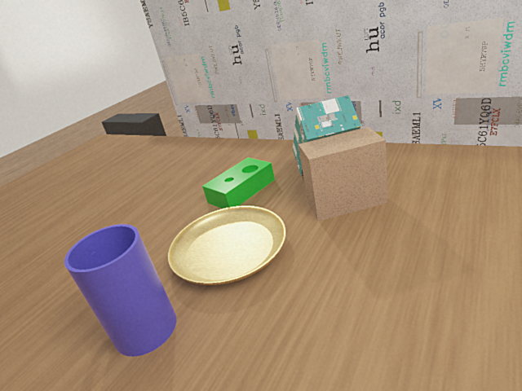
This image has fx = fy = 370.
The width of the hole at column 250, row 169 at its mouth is 1.1 inches.
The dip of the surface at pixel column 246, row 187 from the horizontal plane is 90°.
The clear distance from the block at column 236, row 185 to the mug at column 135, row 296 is 7.0 inches.
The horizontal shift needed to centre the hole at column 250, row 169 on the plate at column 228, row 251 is 6.2 inches.
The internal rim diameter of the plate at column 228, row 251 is 5.7 inches.
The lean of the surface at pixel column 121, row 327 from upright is 0°.
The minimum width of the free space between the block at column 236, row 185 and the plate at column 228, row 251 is 0.7 inches.
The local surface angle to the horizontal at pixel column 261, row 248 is 0°.
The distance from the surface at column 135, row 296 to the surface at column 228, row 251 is 5.9 inches.
